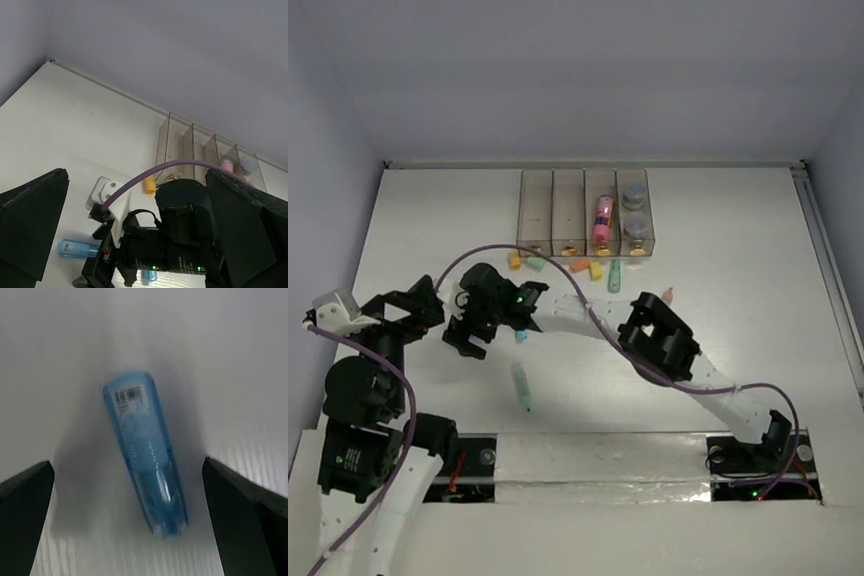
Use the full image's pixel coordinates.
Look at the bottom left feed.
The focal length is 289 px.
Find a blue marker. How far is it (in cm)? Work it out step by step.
Location: (145, 463)
Edge pixels: (124, 374), (170, 535)
Apparent size = sqrt((170 - 124)**2 + (535 - 374)**2) = 167 px
True size ~ 8.3 cm
Distance from the camera = focal length * true size / apparent size = 289 * 8.3 / 167 = 14.4 cm
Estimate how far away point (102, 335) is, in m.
0.154
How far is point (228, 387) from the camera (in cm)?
15.0
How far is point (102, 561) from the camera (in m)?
0.156
